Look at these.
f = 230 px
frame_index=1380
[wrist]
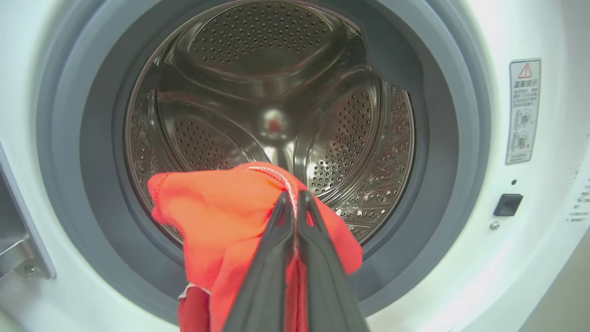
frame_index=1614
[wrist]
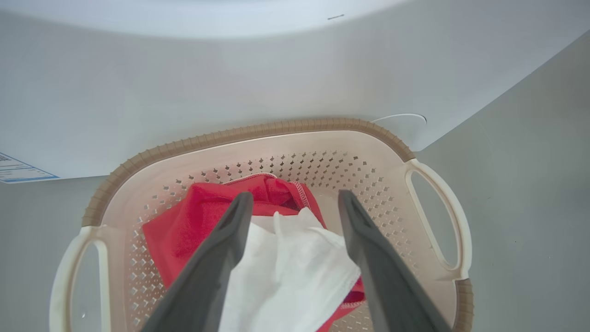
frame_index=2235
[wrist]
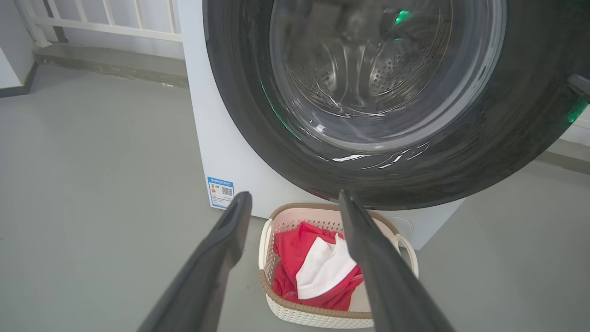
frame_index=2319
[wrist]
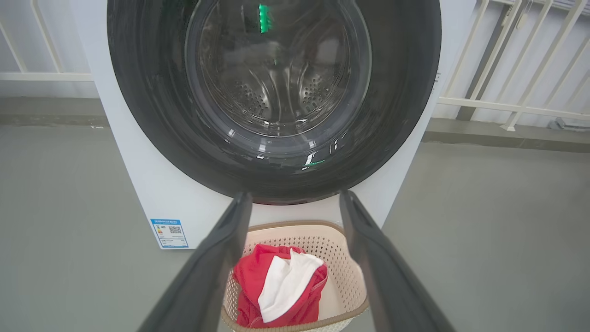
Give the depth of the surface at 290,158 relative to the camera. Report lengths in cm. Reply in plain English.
The depth of the surface at 290,158 is 44 cm.

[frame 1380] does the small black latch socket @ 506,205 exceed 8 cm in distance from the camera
yes

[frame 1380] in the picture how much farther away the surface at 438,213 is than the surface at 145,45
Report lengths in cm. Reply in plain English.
The distance from the camera to the surface at 438,213 minus the distance to the surface at 145,45 comes out to 4 cm.

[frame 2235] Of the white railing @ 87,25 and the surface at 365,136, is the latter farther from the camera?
no

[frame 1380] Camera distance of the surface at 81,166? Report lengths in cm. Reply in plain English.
By my estimate, the surface at 81,166 is 14 cm from the camera.

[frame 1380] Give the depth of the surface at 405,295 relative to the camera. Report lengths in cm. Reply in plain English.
Measured from the camera, the surface at 405,295 is 19 cm away.

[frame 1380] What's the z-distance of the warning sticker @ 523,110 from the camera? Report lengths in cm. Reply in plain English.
Looking through the camera, the warning sticker @ 523,110 is about 14 cm away.

